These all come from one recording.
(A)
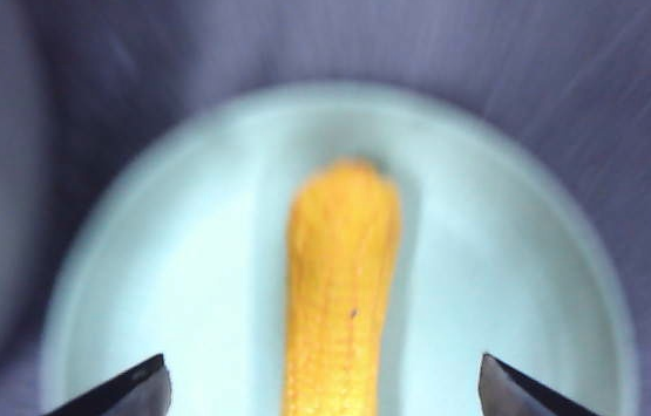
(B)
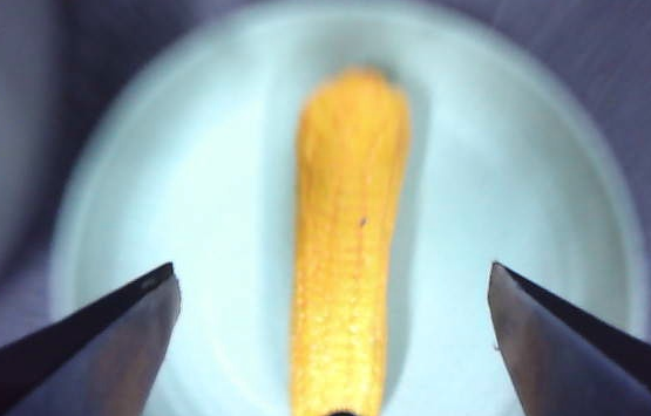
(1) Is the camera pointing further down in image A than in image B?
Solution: no
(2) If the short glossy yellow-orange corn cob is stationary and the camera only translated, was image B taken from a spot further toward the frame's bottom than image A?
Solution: yes
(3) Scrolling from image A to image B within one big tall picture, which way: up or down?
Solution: down
